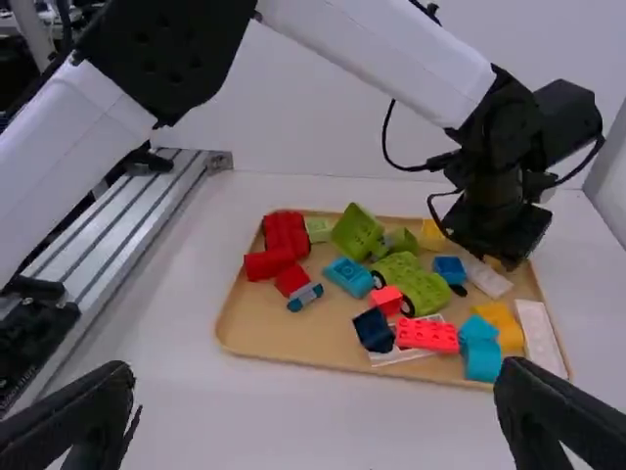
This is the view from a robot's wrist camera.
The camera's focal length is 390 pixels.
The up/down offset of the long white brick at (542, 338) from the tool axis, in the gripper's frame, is 202 millimetres down.
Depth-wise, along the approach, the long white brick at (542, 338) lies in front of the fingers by 254 millimetres.
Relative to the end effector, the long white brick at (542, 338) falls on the right.
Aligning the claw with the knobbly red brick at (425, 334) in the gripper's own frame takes 116 millimetres to the right and 192 millimetres down.
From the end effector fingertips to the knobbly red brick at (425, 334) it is 335 millimetres.
